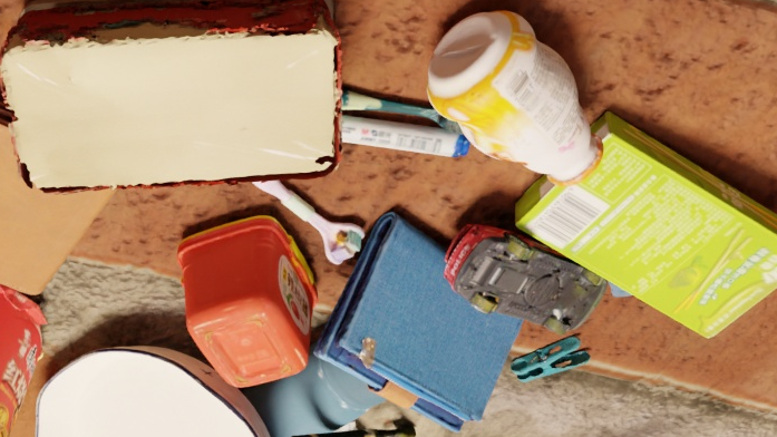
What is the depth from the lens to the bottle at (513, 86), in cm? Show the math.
Edge pixels: (447, 30), (587, 171)
Physical size across the view ~ 10.6 cm
Size in the image = sqrt((587 - 447)**2 + (171 - 30)**2) = 199 px
Focal length ~ 1020 px
Distance from the camera = focal length * physical size / size in the image = 1020 * 10.6 / 199 = 54.3 cm
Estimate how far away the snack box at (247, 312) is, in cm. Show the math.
Edge pixels: (248, 217), (248, 387)
Physical size across the view ~ 11.0 cm
Size in the image = 387 - 217 = 170 px
Distance from the camera = focal length * physical size / size in the image = 1020 * 11.0 / 170 = 66.0 cm
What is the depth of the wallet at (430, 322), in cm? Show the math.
Edge pixels: (347, 281), (503, 366)
Physical size across the view ~ 11.7 cm
Size in the image = sqrt((503 - 347)**2 + (366 - 281)**2) = 178 px
Distance from the camera = focal length * physical size / size in the image = 1020 * 11.7 / 178 = 67.0 cm
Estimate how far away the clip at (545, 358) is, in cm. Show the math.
Edge pixels: (510, 370), (581, 342)
Physical size across the view ~ 5.6 cm
Size in the image = sqrt((581 - 510)**2 + (370 - 342)**2) = 76 px
Distance from the camera = focal length * physical size / size in the image = 1020 * 5.6 / 76 = 75.2 cm
